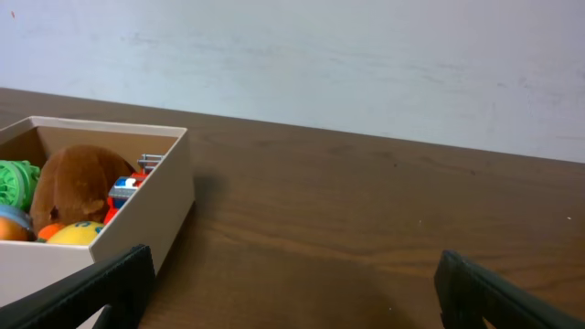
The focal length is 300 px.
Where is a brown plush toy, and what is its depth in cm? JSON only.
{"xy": [82, 170], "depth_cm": 28.7}
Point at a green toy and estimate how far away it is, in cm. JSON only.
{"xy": [19, 174], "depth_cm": 27.6}
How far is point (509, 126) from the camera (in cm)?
54.9
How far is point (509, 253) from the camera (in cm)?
34.3
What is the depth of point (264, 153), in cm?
50.4
